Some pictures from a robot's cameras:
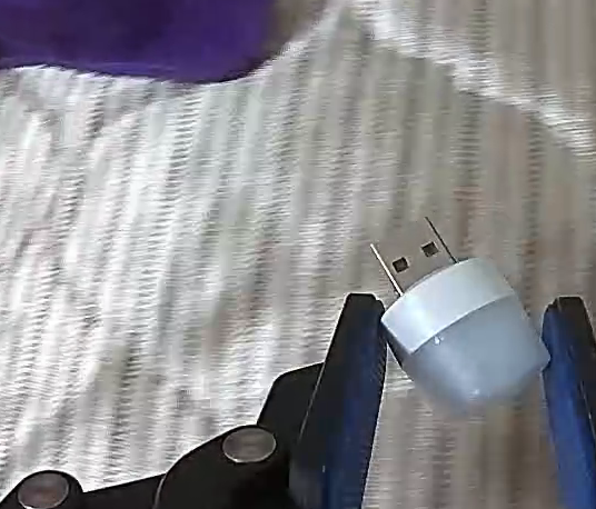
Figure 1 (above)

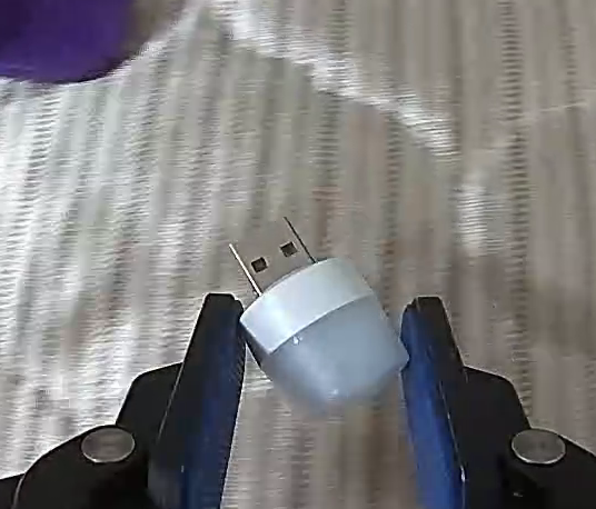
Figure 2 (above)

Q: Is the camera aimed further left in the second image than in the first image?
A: No
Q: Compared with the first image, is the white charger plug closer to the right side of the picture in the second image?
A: No
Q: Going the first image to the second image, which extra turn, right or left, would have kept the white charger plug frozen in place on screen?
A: Left
